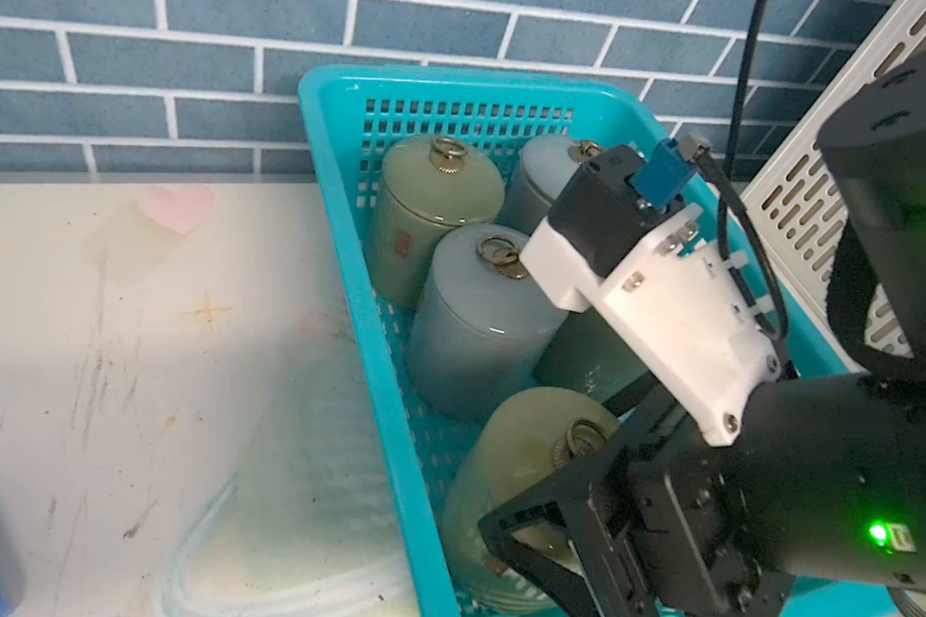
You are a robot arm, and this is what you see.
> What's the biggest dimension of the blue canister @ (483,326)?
11 cm.
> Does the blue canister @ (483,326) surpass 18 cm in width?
No.
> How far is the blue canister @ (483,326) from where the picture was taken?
30 cm.
